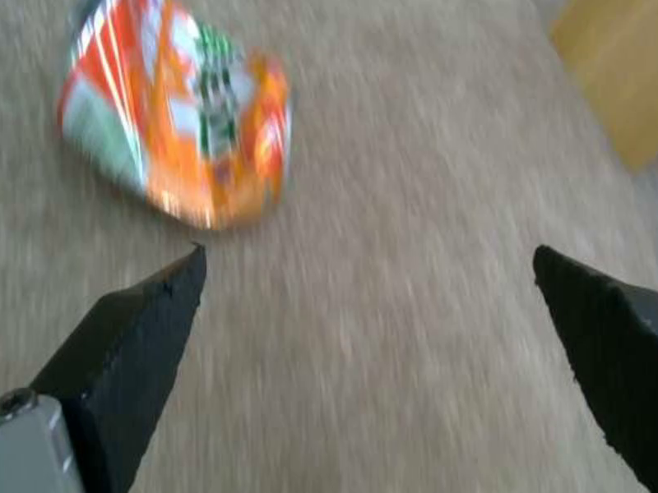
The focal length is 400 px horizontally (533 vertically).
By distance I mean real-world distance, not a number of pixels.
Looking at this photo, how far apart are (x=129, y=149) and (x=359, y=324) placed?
134mm

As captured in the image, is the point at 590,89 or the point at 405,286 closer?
the point at 405,286

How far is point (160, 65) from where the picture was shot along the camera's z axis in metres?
0.19

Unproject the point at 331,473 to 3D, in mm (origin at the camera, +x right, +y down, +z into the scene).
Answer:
(1, 82, 187)

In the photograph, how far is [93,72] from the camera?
15.8 cm

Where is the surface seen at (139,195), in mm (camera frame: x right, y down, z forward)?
(-92, -18, 195)

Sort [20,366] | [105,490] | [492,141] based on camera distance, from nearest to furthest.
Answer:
[105,490] → [20,366] → [492,141]

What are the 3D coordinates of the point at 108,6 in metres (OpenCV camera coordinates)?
(-0.088, -0.072, 0.163)

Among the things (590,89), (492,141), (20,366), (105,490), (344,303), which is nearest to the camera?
(105,490)

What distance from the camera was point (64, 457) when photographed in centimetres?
6.5

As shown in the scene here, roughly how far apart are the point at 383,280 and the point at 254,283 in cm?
8.6

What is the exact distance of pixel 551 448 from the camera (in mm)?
272

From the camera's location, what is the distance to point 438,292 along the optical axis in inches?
10.77

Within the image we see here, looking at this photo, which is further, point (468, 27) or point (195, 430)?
point (468, 27)

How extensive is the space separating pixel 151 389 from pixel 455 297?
231 millimetres

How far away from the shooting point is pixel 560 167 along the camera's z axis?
1.560ft

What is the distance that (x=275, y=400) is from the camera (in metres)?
0.19

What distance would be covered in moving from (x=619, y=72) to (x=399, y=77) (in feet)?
1.53

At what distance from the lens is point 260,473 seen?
0.17 m

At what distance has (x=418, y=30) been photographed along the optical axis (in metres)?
0.42

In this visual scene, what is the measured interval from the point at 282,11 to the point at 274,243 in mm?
163

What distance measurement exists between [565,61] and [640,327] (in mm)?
719

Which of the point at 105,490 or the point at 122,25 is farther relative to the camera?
the point at 122,25
